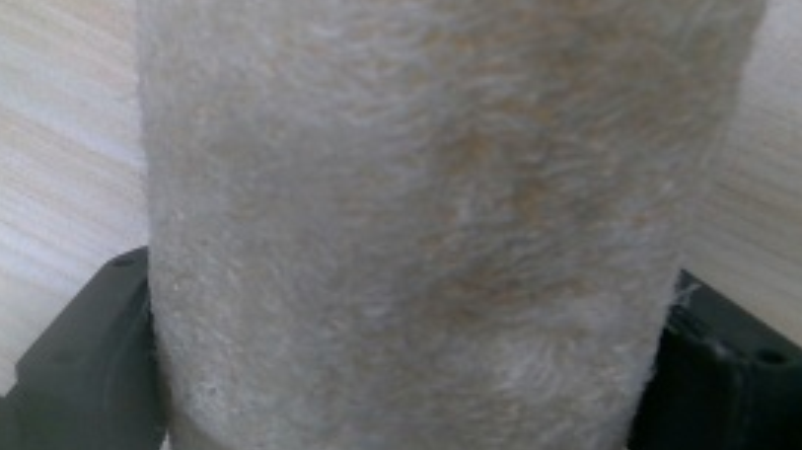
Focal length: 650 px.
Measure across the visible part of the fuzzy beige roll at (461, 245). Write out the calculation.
True size ~ 5.4 cm
Opposite edges: (149, 245), (679, 245)
Apparent size = 679 - 149 = 530 px
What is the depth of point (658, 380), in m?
0.081
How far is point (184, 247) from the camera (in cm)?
6.5
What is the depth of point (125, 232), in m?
0.129
